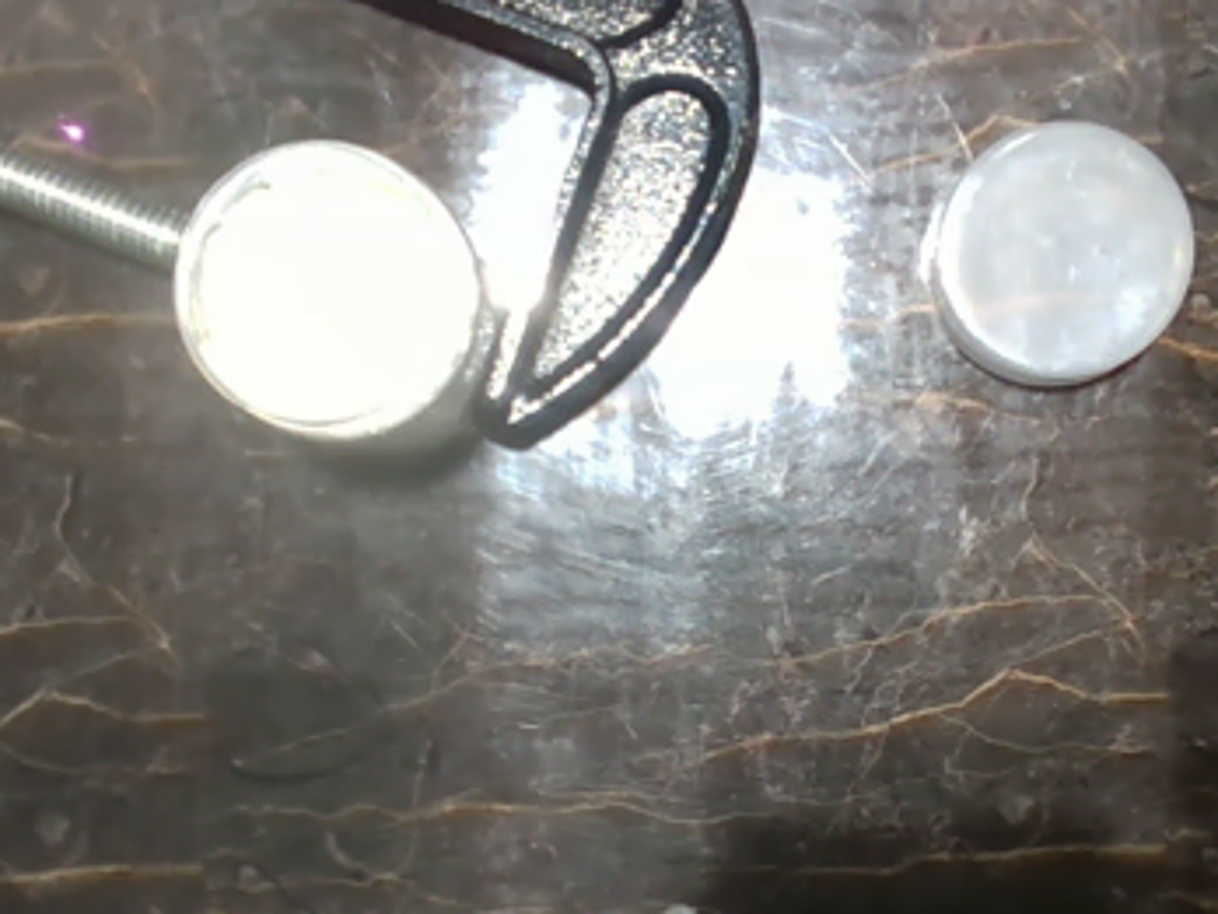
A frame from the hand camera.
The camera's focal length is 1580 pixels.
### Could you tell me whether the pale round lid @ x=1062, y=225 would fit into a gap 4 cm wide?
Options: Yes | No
No

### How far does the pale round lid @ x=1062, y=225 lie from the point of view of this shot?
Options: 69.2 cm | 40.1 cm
40.1 cm

